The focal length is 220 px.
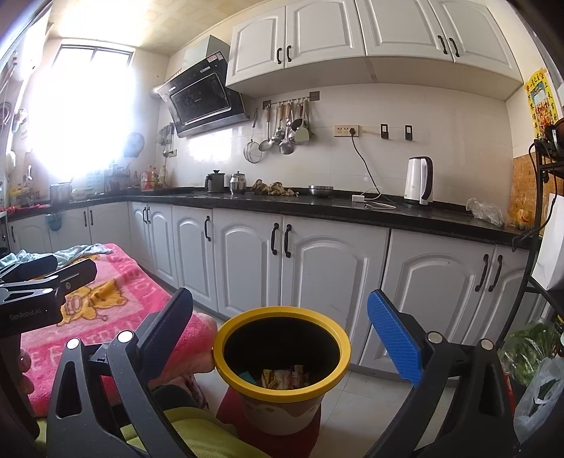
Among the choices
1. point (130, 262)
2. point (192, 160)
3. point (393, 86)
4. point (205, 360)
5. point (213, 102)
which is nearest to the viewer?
point (205, 360)

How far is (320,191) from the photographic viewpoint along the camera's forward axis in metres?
1.143

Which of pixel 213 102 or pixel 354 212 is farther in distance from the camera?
pixel 213 102

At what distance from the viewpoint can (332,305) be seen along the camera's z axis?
771mm

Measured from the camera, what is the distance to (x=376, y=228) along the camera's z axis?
2.107 feet

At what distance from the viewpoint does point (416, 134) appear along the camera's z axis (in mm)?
937

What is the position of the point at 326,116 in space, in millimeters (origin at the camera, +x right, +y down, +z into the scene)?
(290, -717, 1187)

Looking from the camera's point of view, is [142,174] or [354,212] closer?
[354,212]

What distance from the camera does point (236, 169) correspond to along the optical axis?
160.7 centimetres

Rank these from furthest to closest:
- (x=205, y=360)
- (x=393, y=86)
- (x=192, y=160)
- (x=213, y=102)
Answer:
(x=192, y=160)
(x=213, y=102)
(x=393, y=86)
(x=205, y=360)

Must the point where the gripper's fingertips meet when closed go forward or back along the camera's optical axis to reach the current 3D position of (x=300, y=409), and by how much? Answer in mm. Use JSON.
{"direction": "forward", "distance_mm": 178}

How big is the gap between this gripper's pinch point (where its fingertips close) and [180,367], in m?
0.294

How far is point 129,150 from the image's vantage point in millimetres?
1912

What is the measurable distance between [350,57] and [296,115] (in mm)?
571

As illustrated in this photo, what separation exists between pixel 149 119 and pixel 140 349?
2887 millimetres

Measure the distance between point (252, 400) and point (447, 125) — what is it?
56.17 inches

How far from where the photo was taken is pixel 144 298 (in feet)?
1.350

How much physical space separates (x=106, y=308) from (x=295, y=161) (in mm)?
1283

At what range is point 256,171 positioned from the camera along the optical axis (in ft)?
4.969

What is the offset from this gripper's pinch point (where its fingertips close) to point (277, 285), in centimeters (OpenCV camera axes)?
(-1.2, 18.6, 75.7)

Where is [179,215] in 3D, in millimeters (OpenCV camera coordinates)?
(-596, -95, 1179)

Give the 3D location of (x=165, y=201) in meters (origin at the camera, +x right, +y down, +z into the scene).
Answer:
(-0.727, -0.191, 1.228)

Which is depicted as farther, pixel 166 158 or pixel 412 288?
pixel 166 158

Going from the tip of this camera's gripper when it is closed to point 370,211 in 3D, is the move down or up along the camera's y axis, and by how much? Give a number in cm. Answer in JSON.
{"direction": "up", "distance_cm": 10.1}

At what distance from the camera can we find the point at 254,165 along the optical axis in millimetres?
1517

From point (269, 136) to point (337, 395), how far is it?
1.551 meters

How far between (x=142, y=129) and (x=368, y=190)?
2.518m
